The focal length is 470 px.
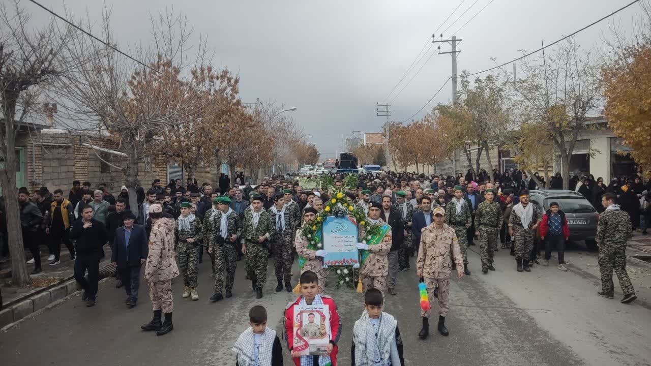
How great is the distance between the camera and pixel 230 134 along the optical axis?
72.8ft

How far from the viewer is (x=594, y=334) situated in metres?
6.41

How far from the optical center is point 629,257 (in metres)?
11.7

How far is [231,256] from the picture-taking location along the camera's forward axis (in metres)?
8.58

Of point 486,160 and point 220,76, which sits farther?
point 486,160

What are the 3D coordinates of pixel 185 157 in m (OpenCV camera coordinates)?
(-6.00, -1.10, 20.03)

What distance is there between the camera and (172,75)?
14758 millimetres

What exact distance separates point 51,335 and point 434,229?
227 inches

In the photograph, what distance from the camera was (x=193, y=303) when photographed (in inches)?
325

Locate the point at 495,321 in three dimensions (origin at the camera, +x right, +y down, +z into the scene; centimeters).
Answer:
(253, 206, 696)

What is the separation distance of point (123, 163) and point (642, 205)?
824 inches

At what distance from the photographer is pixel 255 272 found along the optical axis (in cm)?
856

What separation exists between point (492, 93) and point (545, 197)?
12216 mm

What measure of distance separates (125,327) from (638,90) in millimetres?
10347

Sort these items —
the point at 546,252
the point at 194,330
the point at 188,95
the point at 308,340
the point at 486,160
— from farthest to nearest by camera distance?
1. the point at 486,160
2. the point at 188,95
3. the point at 546,252
4. the point at 194,330
5. the point at 308,340

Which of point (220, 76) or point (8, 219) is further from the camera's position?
point (220, 76)

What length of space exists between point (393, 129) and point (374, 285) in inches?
1739

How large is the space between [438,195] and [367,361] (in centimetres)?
930

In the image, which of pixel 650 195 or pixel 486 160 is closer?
pixel 650 195

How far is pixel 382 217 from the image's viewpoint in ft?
29.5

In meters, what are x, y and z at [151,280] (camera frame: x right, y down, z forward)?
(-2.48, 1.40, 6.68)

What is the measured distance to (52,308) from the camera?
8281 mm

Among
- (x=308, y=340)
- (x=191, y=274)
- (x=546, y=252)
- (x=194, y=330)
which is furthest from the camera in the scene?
(x=546, y=252)
